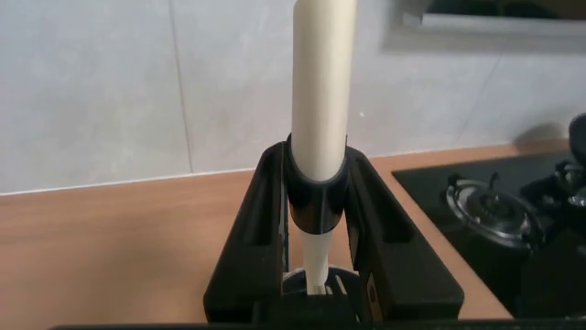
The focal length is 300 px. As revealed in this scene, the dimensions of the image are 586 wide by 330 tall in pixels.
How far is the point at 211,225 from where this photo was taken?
0.569m

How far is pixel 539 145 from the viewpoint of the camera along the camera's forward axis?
3.432 feet

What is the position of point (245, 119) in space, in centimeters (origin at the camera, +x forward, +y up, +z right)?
(66.4, 11.1, -9.7)

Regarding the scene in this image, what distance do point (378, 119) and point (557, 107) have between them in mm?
725

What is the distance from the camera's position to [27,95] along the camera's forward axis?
1.682ft

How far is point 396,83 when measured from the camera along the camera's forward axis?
72.0cm

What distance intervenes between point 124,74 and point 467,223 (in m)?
0.775

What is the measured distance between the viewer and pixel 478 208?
0.697 metres

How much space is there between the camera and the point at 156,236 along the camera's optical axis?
0.532 meters

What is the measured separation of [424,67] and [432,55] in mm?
31

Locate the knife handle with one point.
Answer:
(320, 82)

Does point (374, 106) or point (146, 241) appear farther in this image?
point (374, 106)

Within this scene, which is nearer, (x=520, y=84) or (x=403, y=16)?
(x=403, y=16)

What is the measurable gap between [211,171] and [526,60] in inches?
35.94

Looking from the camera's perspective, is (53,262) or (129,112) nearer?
(53,262)

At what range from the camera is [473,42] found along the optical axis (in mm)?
707

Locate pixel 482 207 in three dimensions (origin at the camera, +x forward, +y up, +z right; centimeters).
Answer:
(69.8, -9.1, 46.3)

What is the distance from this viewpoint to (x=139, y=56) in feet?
1.713
